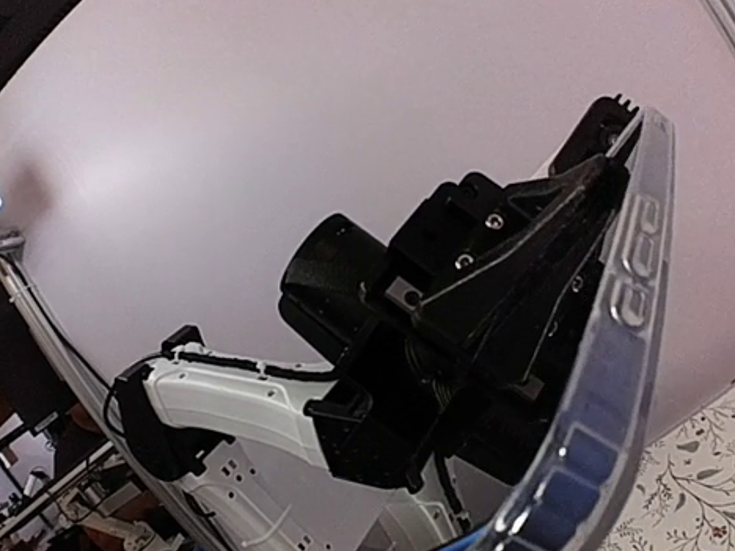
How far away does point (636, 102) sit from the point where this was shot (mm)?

about 584 mm

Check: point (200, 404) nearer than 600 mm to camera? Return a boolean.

true

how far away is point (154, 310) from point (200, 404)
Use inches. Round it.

about 13 in

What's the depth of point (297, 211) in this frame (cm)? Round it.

about 65 cm

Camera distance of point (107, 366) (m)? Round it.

about 0.71 m

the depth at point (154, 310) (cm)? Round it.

about 69 cm

